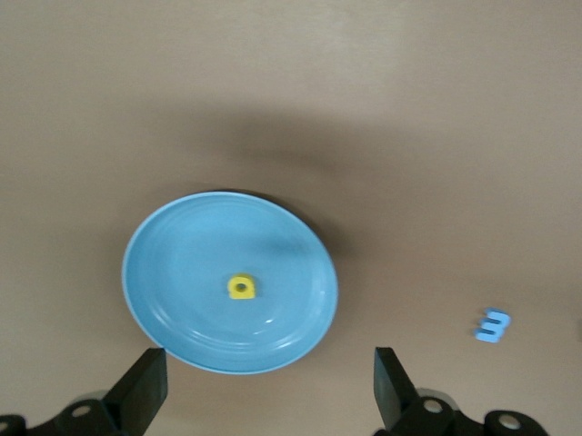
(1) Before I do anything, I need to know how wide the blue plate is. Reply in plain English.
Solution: Around 19.5 centimeters, I'd say.
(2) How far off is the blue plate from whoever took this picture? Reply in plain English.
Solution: 32.7 centimeters.
